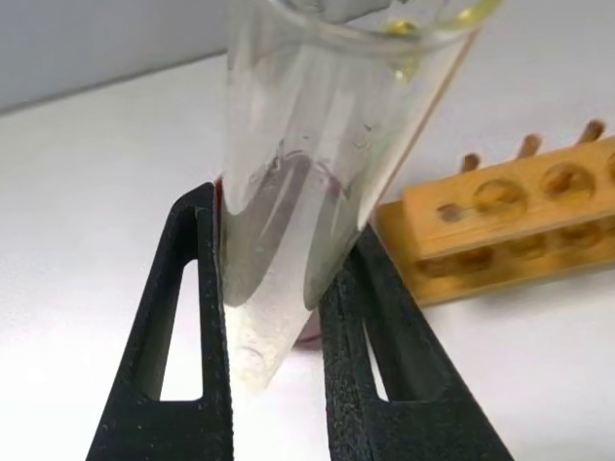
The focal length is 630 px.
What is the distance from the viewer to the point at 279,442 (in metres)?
0.350

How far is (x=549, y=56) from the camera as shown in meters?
0.437

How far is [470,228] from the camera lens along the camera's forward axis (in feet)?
0.974

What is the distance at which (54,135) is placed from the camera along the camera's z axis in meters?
0.451

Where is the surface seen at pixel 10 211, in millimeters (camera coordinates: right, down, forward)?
(-214, -14, 427)

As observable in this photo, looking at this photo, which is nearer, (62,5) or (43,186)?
(62,5)

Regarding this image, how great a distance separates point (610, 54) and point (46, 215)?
0.389 m

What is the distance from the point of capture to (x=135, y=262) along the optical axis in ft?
1.320

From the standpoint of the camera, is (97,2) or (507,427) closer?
(507,427)

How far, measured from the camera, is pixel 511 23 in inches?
17.75

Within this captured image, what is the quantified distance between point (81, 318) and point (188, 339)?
7.8 cm

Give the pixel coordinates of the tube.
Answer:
(331, 77)

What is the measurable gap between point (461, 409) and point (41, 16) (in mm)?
403

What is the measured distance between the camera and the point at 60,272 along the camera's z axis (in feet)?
1.323

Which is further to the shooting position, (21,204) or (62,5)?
(21,204)

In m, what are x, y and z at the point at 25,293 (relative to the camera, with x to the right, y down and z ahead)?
(-0.189, 0.043, 0.399)

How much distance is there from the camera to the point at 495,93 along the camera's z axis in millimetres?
430

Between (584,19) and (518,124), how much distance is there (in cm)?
9.3
